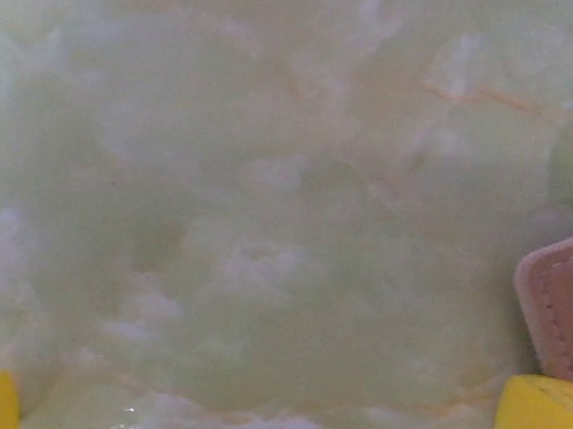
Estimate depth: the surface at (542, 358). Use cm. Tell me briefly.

About 9.4 cm from the camera.

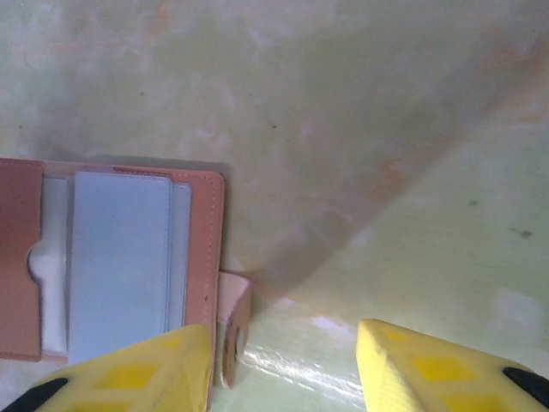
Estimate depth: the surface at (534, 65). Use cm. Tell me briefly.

About 9.8 cm from the camera.

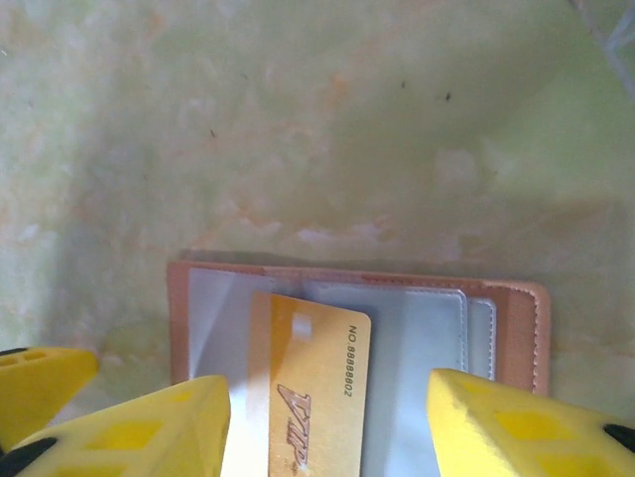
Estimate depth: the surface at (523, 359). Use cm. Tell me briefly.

About 11.7 cm from the camera.

